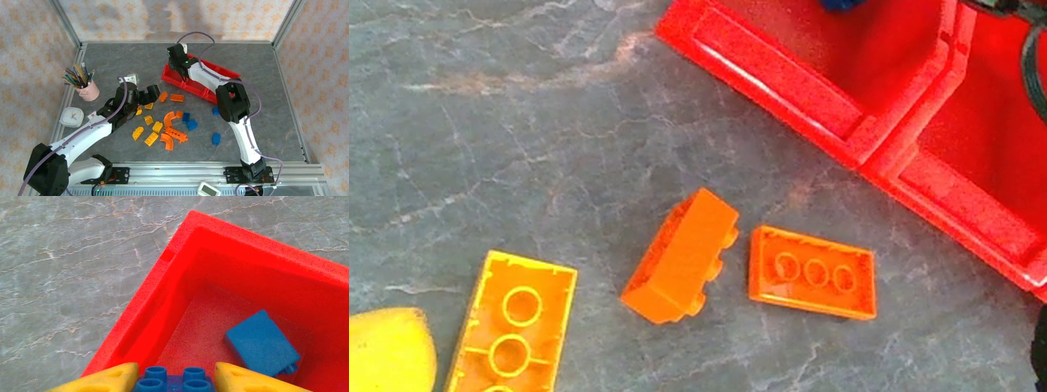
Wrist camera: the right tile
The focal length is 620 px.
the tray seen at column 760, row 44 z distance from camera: 28.4 cm
